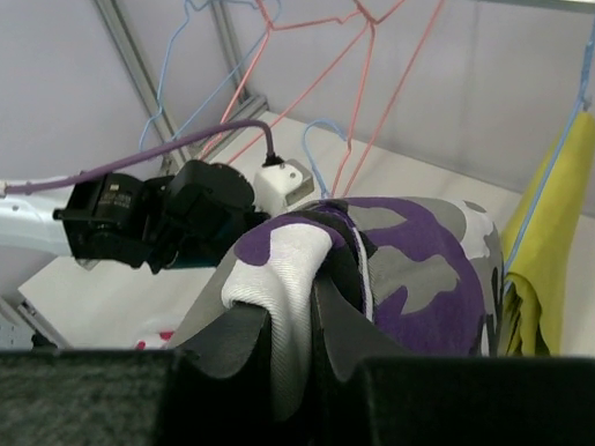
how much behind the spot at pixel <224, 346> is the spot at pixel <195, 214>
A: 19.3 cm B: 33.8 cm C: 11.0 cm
B

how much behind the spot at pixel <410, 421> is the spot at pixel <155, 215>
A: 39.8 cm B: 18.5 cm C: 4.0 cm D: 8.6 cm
A

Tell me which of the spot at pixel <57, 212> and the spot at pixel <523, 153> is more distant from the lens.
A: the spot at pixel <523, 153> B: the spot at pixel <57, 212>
A

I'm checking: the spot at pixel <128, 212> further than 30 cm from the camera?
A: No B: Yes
B

